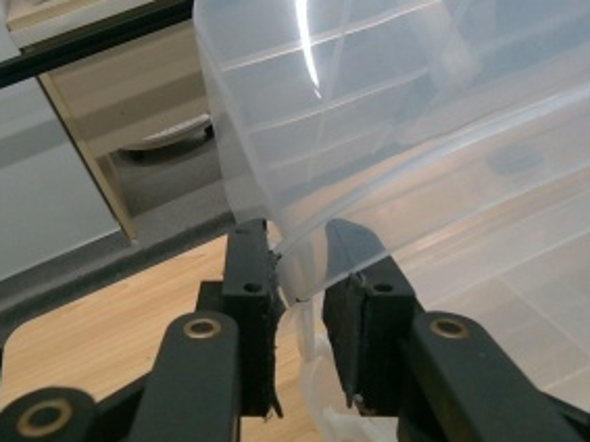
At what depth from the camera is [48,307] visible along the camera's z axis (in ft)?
4.31

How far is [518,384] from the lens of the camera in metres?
0.06

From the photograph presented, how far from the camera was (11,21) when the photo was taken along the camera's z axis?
3.417 feet

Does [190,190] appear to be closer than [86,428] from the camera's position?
No

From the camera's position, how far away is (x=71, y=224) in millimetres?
1354

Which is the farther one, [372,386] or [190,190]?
[190,190]

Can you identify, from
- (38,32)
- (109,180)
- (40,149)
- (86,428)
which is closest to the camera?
(86,428)

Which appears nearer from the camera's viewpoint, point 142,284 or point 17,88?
point 142,284

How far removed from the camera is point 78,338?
40.3 cm

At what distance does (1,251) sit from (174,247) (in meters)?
0.52

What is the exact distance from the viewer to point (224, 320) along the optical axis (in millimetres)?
75

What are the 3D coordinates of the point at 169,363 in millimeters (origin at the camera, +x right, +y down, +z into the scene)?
(-18, 20, 63)

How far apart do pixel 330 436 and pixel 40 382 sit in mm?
258

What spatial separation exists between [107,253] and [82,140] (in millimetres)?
388

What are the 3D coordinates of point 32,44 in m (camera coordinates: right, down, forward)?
(-0.658, -0.442, 1.076)

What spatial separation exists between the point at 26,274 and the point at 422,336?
61.65 inches

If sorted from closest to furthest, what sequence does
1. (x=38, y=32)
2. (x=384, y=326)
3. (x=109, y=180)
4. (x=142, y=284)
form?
(x=384, y=326) → (x=142, y=284) → (x=38, y=32) → (x=109, y=180)

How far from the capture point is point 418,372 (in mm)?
73

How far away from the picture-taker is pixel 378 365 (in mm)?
83

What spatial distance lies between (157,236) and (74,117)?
0.46 m

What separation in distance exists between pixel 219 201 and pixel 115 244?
1.262 ft

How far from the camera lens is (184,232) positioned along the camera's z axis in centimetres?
148.0

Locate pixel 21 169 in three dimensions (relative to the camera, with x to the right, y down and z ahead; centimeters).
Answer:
(-76.9, -14.5, 120.3)
